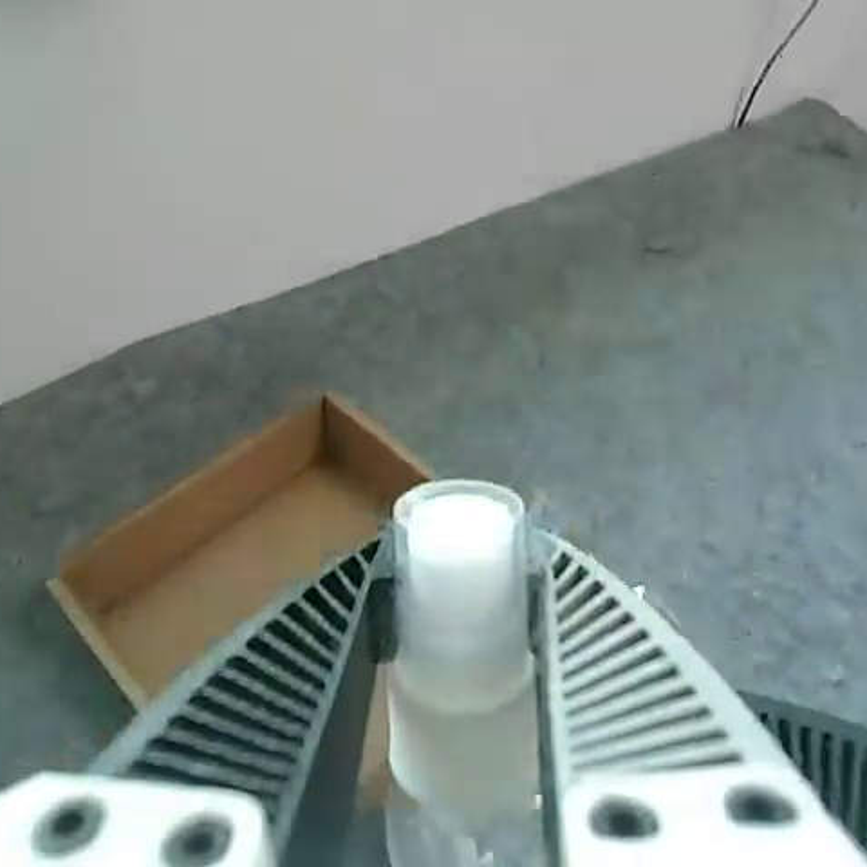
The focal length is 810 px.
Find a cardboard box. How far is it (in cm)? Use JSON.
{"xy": [300, 492], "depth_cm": 41.5}
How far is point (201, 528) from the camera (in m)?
0.393
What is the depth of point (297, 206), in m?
0.491
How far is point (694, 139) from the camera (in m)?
0.661
